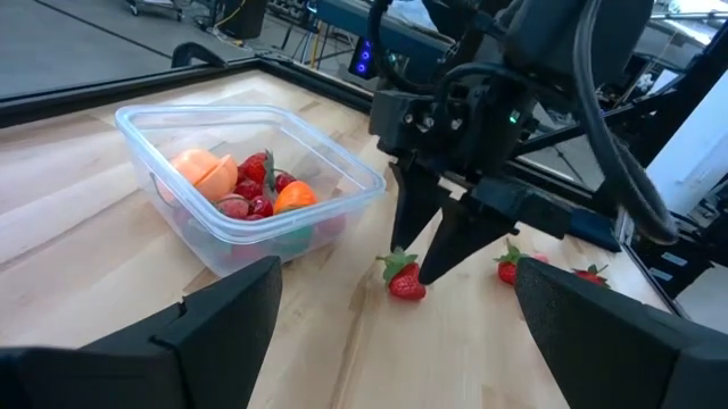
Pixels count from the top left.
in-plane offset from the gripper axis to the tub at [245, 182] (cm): left by 12; down by 4
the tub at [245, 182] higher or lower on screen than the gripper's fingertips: higher
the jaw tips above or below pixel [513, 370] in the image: above
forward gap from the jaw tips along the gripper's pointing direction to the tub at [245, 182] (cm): 23
